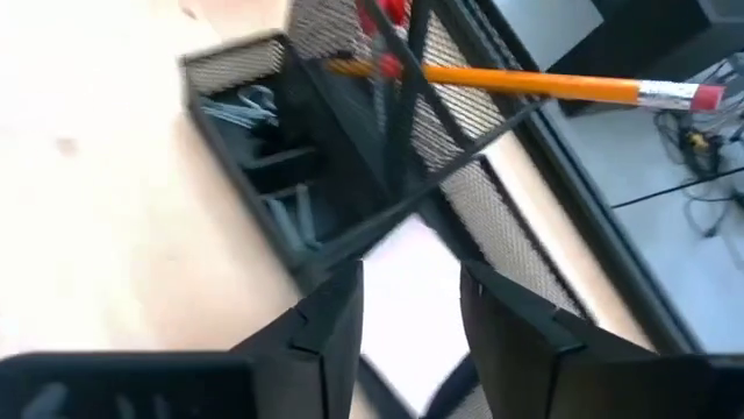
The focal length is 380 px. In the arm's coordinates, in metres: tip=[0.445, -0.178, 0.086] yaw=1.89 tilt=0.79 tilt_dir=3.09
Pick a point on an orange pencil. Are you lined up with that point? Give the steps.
Orange pencil: at (688, 97)
Going straight down, the gripper lands at: (333, 307)
Offset right in the image ≈ 0.079 m
Offset up in the image ≈ 0.053 m
Image right, in the arm's axes = (cos(yaw), sin(yaw)) = (cos(1.89), sin(1.89)) = (-0.314, 0.949)
Image up, in the arm's axes = (-sin(yaw), cos(yaw)) = (-0.949, -0.314)
Move = offset right × image right + offset up × image up = 0.079 × (-0.314, 0.949) + 0.053 × (-0.949, -0.314) = (-0.075, 0.058) m
Goal = tip + move = (0.445, -0.178) + (-0.075, 0.058) = (0.370, -0.120) m
Length of the move = √((-0.075)² + 0.058²) = 0.095 m
Lined up (within 0.02 m)? 0.095 ≥ 0.02, so no
